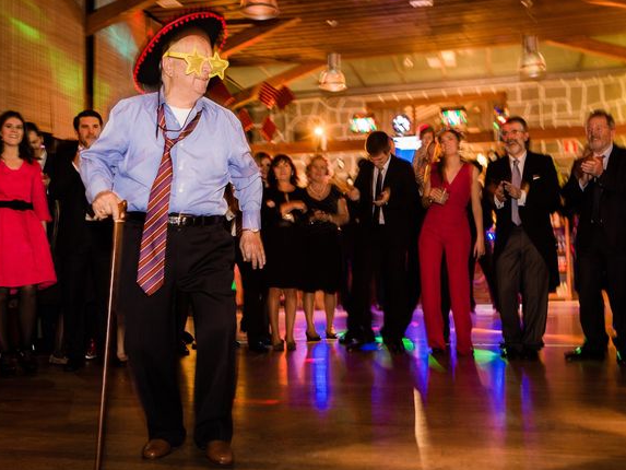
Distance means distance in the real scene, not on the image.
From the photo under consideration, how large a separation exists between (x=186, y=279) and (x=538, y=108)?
1193cm

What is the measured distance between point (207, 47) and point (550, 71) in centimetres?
1182

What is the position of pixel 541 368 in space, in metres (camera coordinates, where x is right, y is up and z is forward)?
(1.33, -0.78, 4.39)

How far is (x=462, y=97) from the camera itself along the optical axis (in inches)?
537

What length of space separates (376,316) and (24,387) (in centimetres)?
539

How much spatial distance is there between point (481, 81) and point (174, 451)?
1203 cm

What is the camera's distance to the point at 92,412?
330 cm

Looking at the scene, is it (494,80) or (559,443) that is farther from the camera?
(494,80)

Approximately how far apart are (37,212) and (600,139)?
350 cm

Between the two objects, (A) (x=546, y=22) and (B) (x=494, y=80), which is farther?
(B) (x=494, y=80)

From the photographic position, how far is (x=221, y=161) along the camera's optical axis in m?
2.57

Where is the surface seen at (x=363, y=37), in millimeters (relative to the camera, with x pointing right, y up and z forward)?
(747, 2932, 11155)

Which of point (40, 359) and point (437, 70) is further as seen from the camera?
point (437, 70)

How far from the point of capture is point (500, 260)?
4.96m

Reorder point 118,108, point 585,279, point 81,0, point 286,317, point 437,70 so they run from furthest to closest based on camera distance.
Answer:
point 437,70 > point 81,0 > point 286,317 > point 585,279 > point 118,108

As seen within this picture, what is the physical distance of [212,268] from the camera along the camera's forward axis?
2.54 metres

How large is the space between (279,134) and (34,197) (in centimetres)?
1011

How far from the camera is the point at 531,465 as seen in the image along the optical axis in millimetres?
2348

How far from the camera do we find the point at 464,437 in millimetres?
2717

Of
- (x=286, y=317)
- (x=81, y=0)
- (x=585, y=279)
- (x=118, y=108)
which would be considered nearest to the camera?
(x=118, y=108)

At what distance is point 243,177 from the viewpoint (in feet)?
8.80

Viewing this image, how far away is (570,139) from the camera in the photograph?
13265 millimetres

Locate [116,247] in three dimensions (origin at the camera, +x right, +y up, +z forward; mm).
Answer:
(-619, -40, 2357)
